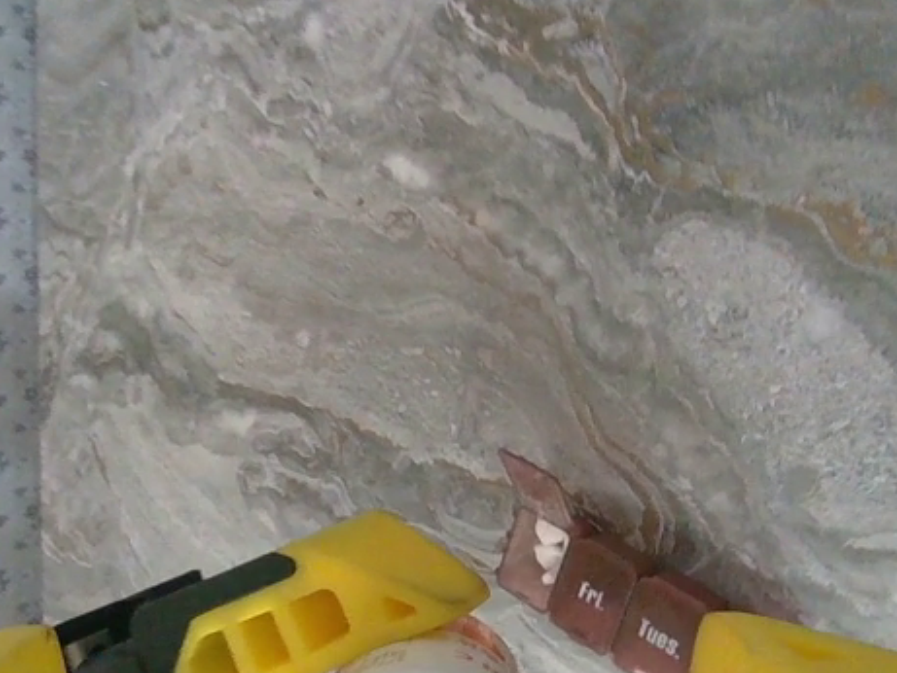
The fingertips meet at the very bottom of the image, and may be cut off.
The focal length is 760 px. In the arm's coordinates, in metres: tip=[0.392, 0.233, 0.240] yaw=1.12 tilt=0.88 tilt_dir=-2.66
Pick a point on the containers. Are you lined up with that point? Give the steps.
Containers: pixel (602, 588)
Going straight down, the gripper lands at: (842, 483)
Offset right in the image: about -0.076 m
Offset up in the image: about -0.042 m
Image right, in the arm's axes = (cos(yaw), sin(yaw)) = (cos(1.12), sin(1.12)) = (0.436, 0.900)
Image up, in the arm's axes = (-sin(yaw), cos(yaw)) = (-0.900, 0.436)
Move = offset right * image right + offset up * image up = -0.076 * (0.436, 0.900) + (-0.042) * (-0.900, 0.436) = (0.005, -0.087) m
New position = tip + move = (0.392, 0.233) + (0.005, -0.087) = (0.397, 0.146) m
Distance to move = sqrt(0.005^2 + (-0.087)^2) = 0.087 m
Lined up (within 0.02 m)? 0.087 >= 0.02, so no
